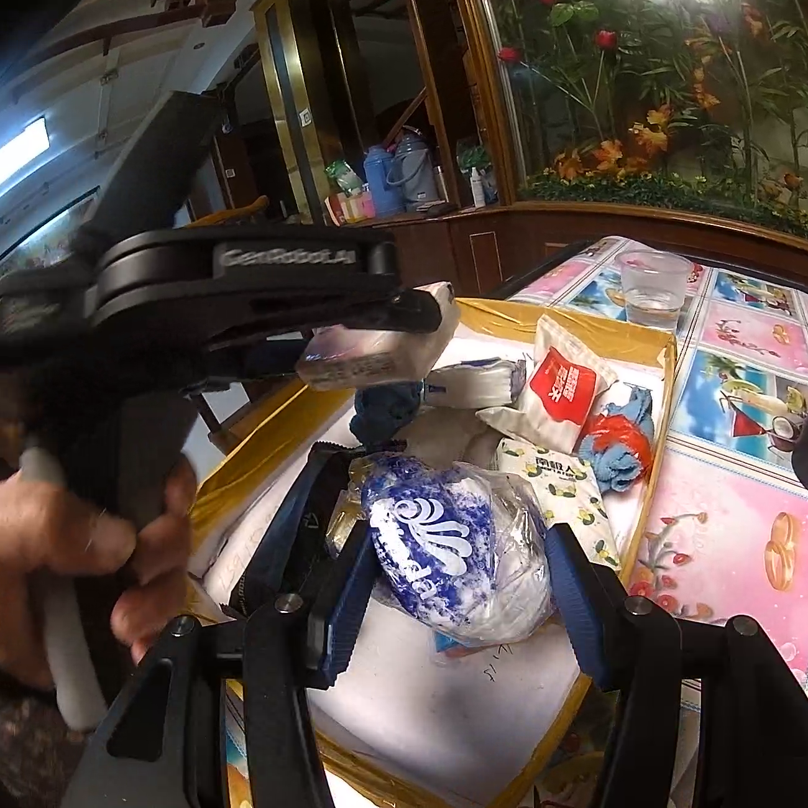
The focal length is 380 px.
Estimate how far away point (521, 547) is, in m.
0.107
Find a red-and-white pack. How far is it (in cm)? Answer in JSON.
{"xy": [565, 389], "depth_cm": 22.5}
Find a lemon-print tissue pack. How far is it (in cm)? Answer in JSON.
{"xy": [559, 485], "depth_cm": 16.9}
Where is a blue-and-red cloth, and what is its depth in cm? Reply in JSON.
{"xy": [621, 448], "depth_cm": 18.2}
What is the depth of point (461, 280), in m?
1.482
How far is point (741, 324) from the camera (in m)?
0.330
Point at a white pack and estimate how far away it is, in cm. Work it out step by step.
Location: (472, 383)
Edge pixels: (426, 389), (525, 380)
Size in pixels = √((525 - 426)² + (389 - 380)²) = 99 px
True size ≈ 5.8 cm
Distance = focal length × true size / size in pixels = 380 × 5.8 / 99 = 22.3 cm
